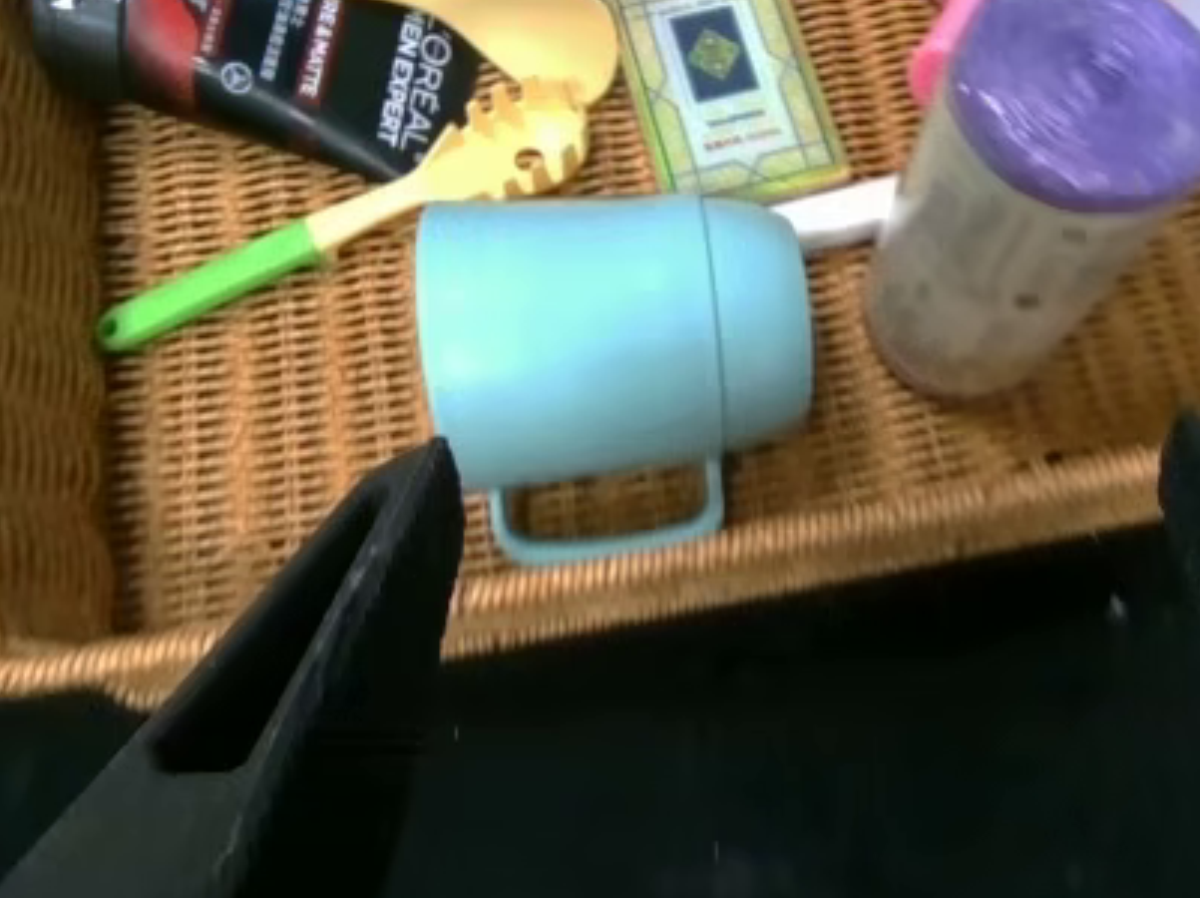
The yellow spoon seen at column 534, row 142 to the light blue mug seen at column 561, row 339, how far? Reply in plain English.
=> Straight-line distance, the yellow spoon seen at column 534, row 142 to the light blue mug seen at column 561, row 339: 12.2 cm.
